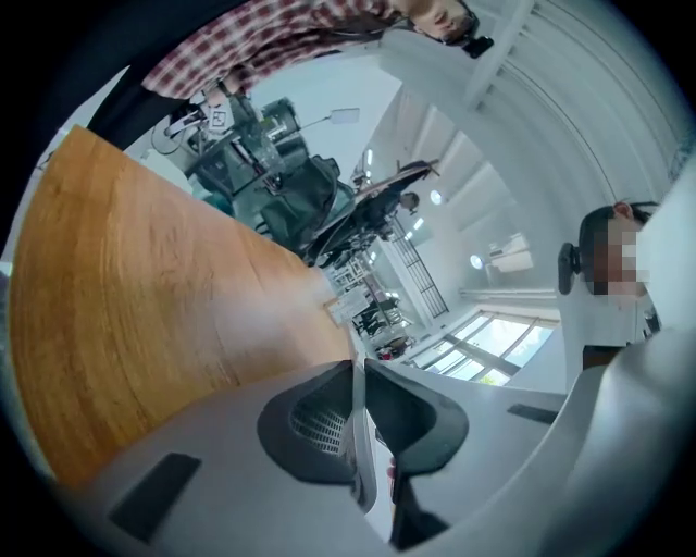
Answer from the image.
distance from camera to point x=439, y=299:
6.01 m
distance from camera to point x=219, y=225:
0.20 m
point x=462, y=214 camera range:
4.97 m
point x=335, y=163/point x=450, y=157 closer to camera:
point x=335, y=163
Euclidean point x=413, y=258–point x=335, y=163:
5.01 m
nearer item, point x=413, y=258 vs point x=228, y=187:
point x=228, y=187
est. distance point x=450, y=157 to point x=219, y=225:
6.02 m
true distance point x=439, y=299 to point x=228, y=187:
6.79 m
